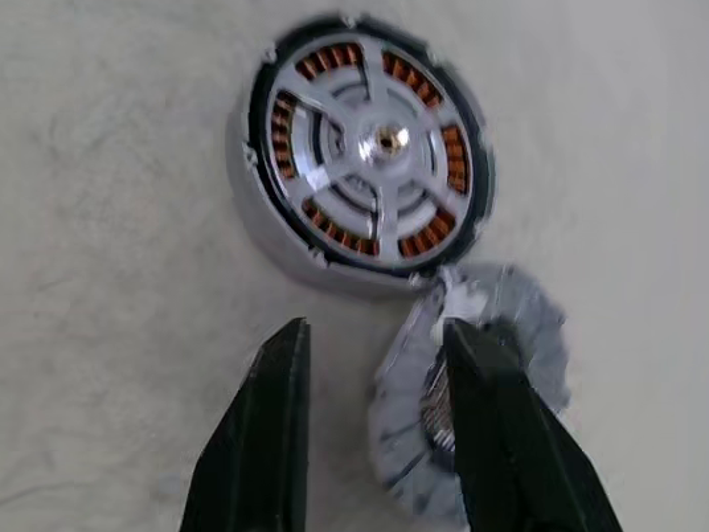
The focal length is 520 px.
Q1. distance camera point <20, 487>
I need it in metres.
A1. Roughly 0.110 meters

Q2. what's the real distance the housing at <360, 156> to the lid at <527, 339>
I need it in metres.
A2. Roughly 0.077 meters

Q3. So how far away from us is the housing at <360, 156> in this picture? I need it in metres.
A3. Roughly 0.155 meters

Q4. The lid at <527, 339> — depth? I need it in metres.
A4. Roughly 0.166 meters

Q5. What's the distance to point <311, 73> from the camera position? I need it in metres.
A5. Roughly 0.156 meters

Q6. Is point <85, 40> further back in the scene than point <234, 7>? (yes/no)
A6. No

